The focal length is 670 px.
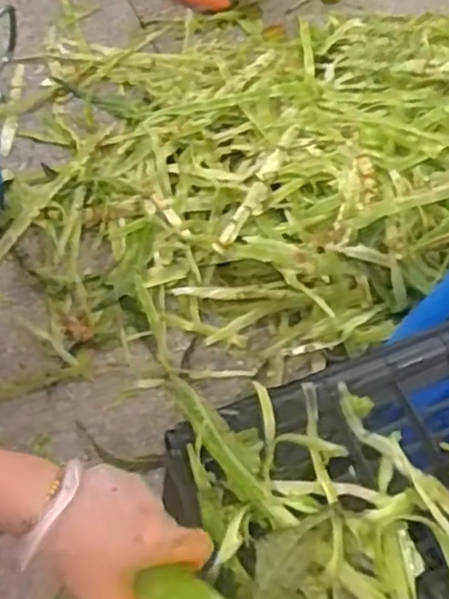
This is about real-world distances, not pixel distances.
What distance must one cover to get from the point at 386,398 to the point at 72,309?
0.497 meters

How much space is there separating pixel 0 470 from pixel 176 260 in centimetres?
55.0

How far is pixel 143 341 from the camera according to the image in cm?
92.6

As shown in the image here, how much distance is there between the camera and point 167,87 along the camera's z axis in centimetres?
113.3

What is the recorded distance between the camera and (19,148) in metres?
1.057

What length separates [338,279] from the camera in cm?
92.1

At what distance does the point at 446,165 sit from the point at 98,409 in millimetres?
575

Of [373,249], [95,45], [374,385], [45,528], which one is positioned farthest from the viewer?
[95,45]

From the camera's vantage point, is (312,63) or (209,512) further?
(312,63)

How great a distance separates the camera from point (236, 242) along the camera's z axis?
91.9 cm

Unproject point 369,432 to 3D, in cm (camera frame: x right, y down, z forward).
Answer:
(11.5, 10.4, 56.1)

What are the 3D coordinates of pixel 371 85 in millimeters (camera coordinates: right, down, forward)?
(244, -355, 1088)

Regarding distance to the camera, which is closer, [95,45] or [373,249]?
[373,249]

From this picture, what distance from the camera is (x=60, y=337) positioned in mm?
915

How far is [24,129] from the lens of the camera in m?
1.068

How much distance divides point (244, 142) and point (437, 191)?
0.962 ft

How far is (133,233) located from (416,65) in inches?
20.04

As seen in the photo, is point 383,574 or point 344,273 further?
point 344,273

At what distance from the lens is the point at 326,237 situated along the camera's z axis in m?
0.922

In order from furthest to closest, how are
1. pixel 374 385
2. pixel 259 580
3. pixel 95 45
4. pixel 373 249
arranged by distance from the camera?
pixel 95 45 → pixel 373 249 → pixel 374 385 → pixel 259 580

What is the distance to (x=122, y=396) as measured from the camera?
34.94 inches

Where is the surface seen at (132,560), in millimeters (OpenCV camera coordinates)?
(-56, 155, 429)

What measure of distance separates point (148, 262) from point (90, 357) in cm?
15.0
